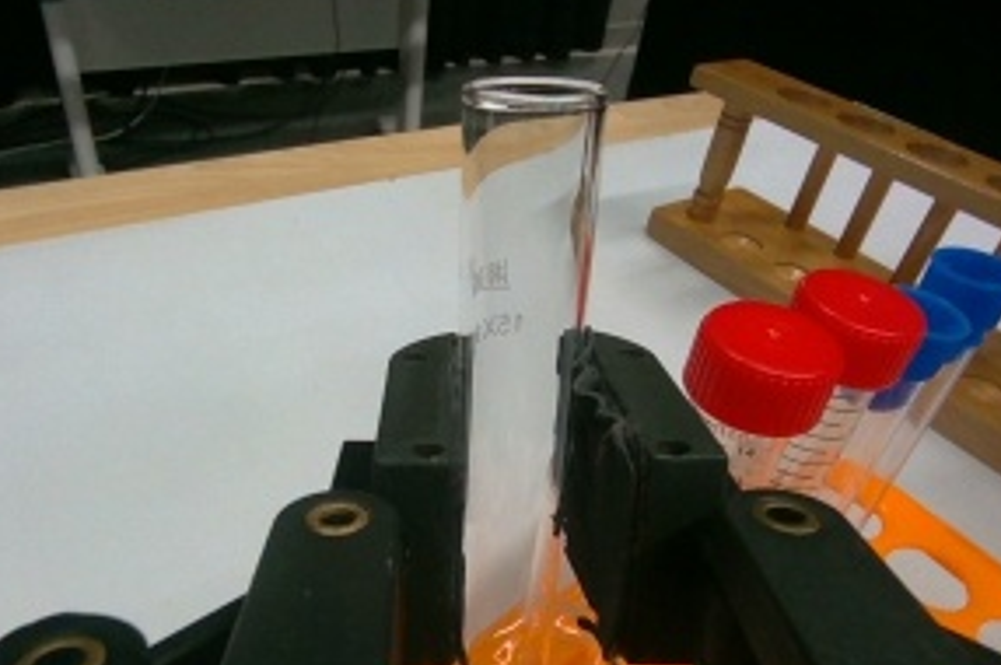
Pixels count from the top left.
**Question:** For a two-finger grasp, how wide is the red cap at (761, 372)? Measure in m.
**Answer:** 0.020 metres wide.

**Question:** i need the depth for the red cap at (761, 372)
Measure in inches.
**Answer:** It's 4.1 inches away.

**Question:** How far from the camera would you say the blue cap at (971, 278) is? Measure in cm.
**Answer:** Looks like 14.2 centimetres.

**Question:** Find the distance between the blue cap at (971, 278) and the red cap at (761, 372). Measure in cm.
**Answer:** Roughly 6.9 centimetres.

